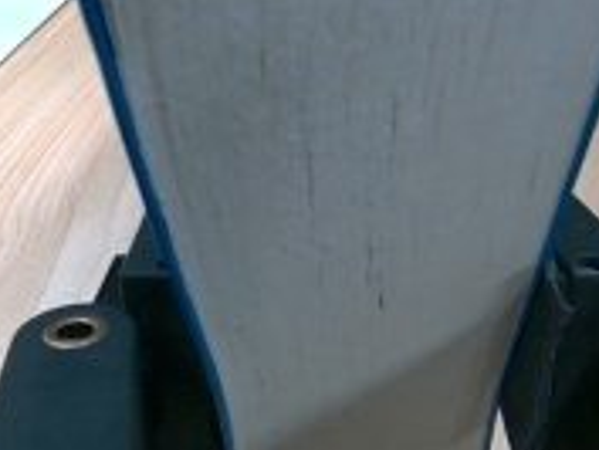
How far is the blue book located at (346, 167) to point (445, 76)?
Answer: about 12 mm
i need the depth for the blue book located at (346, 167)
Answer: about 66 mm
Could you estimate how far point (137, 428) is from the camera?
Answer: about 64 mm
